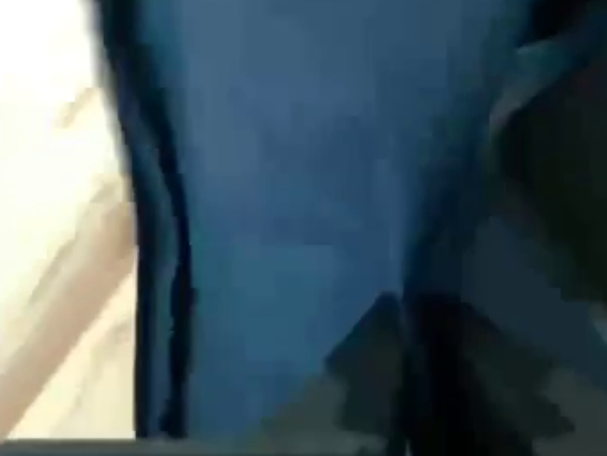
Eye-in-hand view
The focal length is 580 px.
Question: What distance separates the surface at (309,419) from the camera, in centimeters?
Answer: 6.2

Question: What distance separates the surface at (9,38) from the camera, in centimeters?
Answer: 24.0

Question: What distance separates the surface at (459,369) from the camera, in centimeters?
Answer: 7.8

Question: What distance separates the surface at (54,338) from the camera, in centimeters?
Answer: 22.4

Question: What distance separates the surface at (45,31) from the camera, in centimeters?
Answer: 23.9

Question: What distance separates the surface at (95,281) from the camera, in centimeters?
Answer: 22.5

